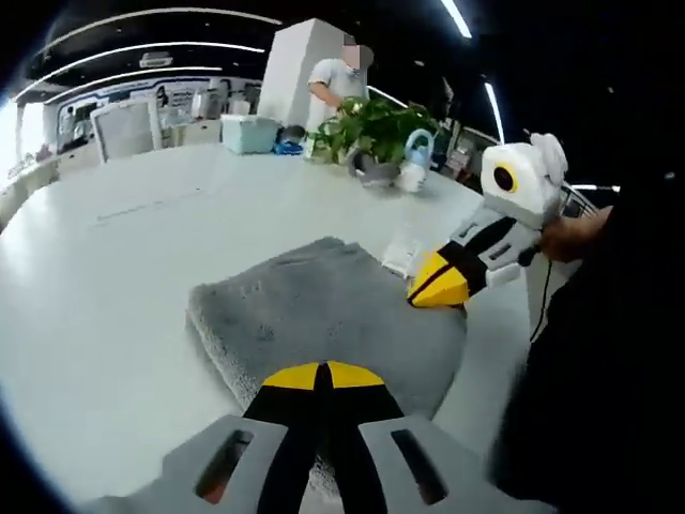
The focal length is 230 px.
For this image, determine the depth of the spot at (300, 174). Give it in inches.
22.1 inches
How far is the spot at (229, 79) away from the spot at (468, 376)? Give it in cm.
732.4 centimeters
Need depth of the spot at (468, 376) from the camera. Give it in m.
0.166 meters
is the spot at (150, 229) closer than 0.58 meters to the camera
Yes
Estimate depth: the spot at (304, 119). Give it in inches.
111.0 inches
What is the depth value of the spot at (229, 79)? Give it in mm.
4385 millimeters
